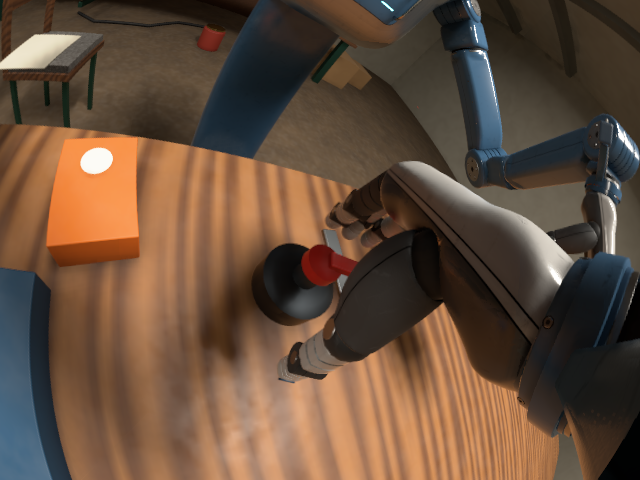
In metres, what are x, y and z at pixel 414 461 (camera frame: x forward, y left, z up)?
(0.292, -0.158, -0.369)

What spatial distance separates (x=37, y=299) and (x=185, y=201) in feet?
0.723

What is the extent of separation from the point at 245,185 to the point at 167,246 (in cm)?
16.0

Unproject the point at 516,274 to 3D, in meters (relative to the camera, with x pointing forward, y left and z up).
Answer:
(0.062, -0.060, -0.011)

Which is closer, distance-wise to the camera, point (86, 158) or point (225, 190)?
point (86, 158)

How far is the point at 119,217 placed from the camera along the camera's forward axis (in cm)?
19.3

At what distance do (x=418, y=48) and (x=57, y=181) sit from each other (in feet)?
29.034

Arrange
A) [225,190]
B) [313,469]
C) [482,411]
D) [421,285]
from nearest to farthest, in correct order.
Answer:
[421,285] → [313,469] → [225,190] → [482,411]

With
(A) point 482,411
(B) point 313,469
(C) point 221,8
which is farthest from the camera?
(C) point 221,8

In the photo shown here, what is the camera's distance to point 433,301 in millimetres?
98

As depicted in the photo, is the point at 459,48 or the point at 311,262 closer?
the point at 311,262

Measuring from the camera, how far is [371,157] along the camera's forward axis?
2.843 meters

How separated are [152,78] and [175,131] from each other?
2.324 feet

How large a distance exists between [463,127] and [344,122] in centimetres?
424.2

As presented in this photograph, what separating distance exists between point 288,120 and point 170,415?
2395 millimetres

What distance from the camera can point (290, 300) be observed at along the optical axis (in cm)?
27.6

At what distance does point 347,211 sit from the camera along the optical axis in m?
0.226

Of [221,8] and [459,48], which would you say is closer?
[459,48]

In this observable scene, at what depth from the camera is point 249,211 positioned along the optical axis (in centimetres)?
35.7

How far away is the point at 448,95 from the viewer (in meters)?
5.545

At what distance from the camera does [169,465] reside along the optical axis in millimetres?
145

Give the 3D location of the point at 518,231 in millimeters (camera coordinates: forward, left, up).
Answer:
(67, -66, 3)

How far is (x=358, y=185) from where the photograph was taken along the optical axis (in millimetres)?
2321
